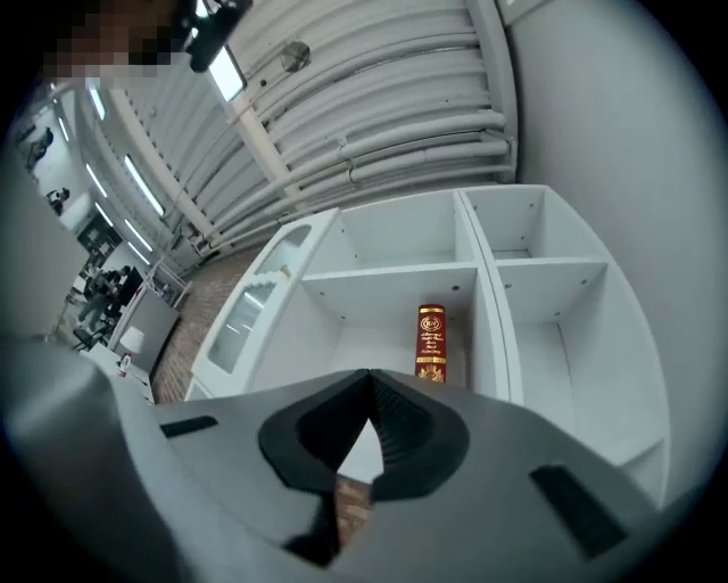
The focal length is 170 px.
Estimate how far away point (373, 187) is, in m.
1.05
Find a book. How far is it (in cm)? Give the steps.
Pixel: (430, 343)
Endpoints: (416, 343), (446, 343)
Span in pixels = 446 − 416 = 30 px
Actual span ≈ 5.1 cm
Depth = focal length × actual span ÷ span in pixels = 170 × 5.1 ÷ 30 = 28.9 cm
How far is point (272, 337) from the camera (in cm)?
31.5
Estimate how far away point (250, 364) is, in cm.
26.8
